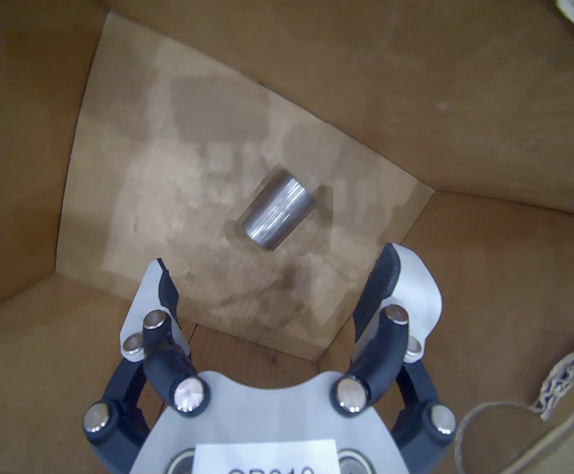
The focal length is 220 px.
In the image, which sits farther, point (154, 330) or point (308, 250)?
point (308, 250)

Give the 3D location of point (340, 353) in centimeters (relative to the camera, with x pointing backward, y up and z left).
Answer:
(-23.2, -12.2, -6.3)

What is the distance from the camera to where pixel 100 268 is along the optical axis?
8.19 inches

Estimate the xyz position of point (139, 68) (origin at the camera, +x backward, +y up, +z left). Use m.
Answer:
(-0.158, 0.132, 0.109)

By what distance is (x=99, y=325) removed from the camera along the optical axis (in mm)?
186

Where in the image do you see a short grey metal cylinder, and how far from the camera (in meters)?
[277, 212], 0.171 meters

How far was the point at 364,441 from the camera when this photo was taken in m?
0.062

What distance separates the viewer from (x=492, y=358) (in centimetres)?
11.0

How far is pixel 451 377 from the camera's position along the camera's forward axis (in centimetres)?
12.5

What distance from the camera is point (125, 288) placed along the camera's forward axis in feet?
0.711

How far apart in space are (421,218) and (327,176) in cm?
10.1

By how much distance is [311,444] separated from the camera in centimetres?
6.0

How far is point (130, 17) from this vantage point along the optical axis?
14.4 centimetres

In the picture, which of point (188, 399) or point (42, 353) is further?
point (42, 353)

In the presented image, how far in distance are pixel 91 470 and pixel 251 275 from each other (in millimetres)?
162

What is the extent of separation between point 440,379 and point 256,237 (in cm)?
15.3

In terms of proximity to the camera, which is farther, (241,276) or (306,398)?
(241,276)
